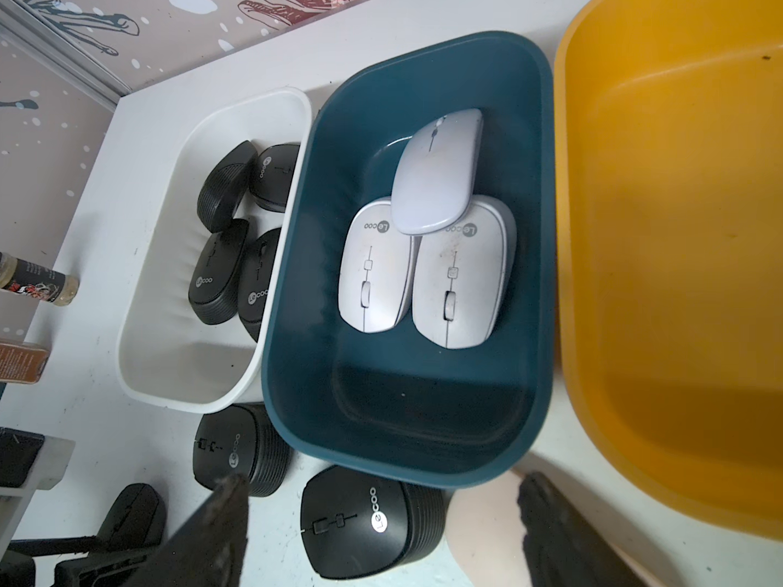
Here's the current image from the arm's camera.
- Is the arm lined up on the blue bin seen at (306, 298), give or take 5.1 centimetres? Write 1 for yes and 0 for no.
- 0
- Where is the yellow bin seen at (716, 240) left-right relative to the gripper fingers, and how far? Report lengths in cm.
- 17.8 centimetres right
- What's the spacing between the jaw tips and the white bin seen at (180, 354)? Report lengths in cm.
- about 31.4 centimetres
- From the tips of the fingers, how far forward along the approach axis is the blue bin seen at (306, 298)? Report lengths in cm.
- about 16.4 centimetres
- wrist cam says up or down from the gripper axis for the yellow bin seen at (716, 240)?
- up
- How far forward is the yellow bin seen at (716, 240), measured from the fingertips along where the gripper points? Report lengths in cm.
- about 12.6 centimetres
